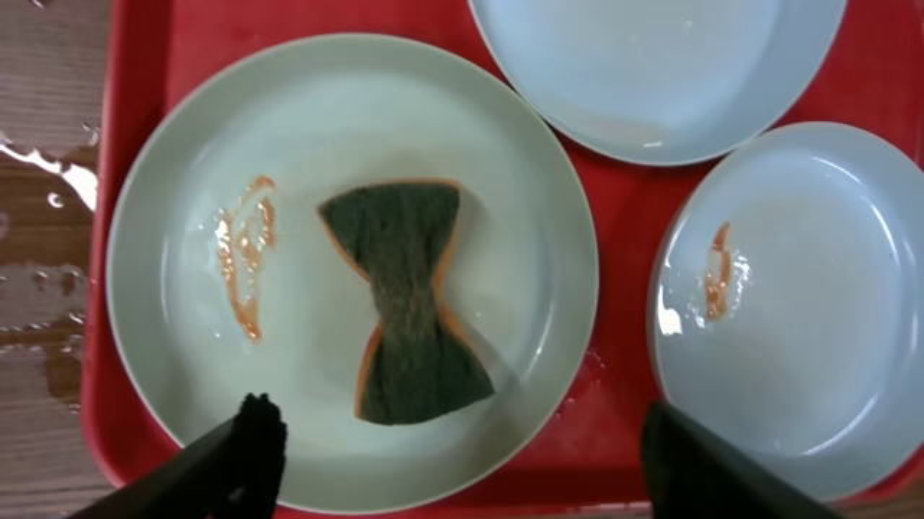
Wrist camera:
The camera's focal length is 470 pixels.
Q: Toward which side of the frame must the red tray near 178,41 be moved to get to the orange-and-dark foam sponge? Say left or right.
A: right
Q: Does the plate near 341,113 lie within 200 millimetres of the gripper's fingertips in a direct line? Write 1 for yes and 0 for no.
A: 1
